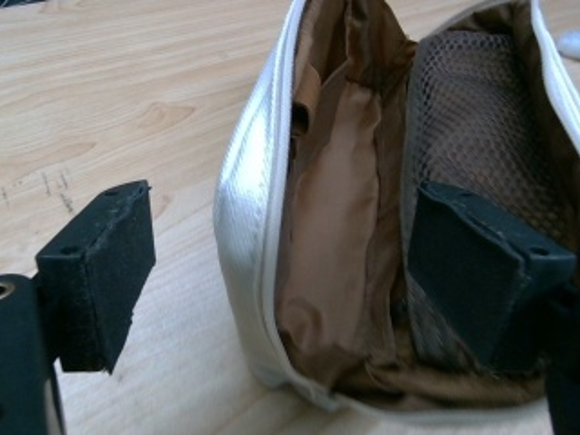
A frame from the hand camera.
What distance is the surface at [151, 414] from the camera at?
Close to 14.3 cm.

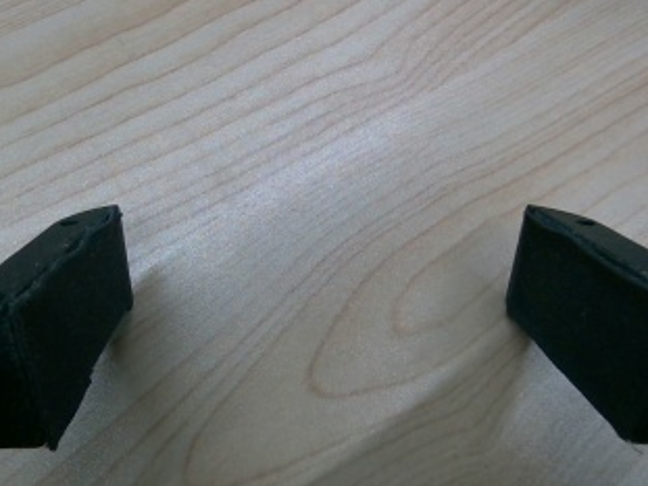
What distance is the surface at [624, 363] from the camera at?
Close to 7.1 cm.

